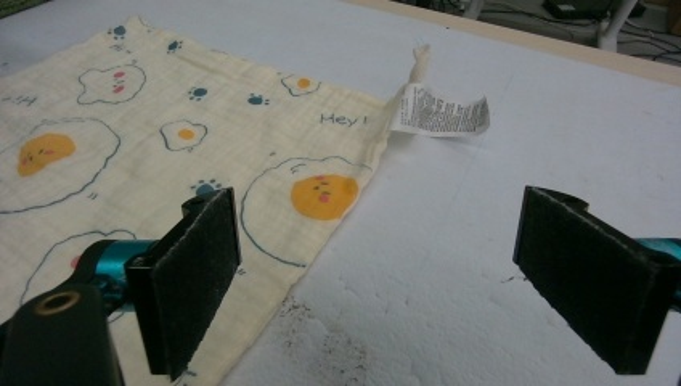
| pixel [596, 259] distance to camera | 0.071 m |
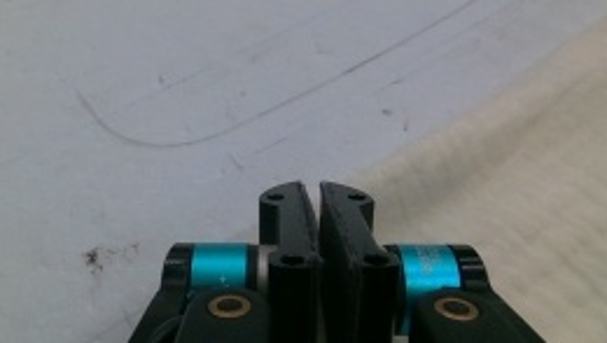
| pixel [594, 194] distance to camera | 0.131 m |
